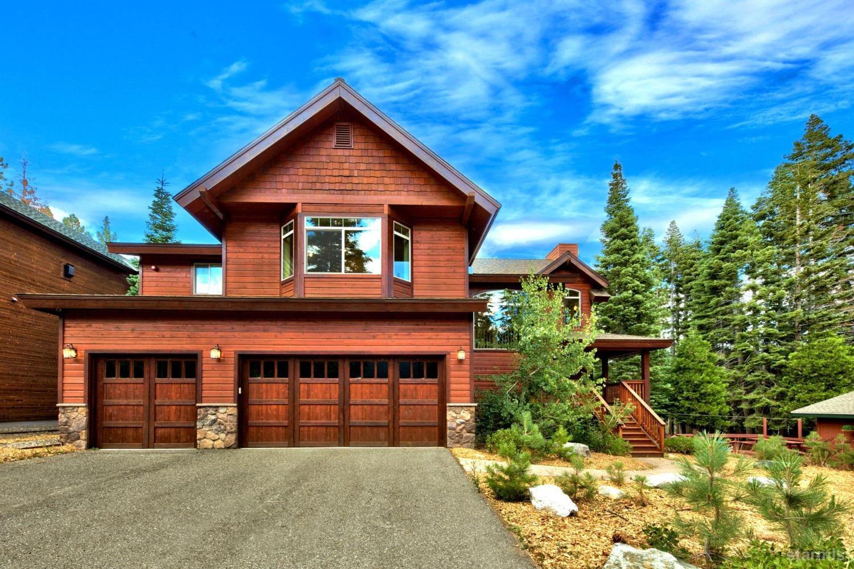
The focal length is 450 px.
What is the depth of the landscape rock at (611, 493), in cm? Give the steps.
Edges: (598, 488), (624, 496)
True size ≈ 39.6 cm
Size in pixels = √((624 − 598)² + (496 − 488)²) = 27 px
Depth = focal length × true size ÷ size in pixels = 450 × 39.6 ÷ 27 = 660.0 cm
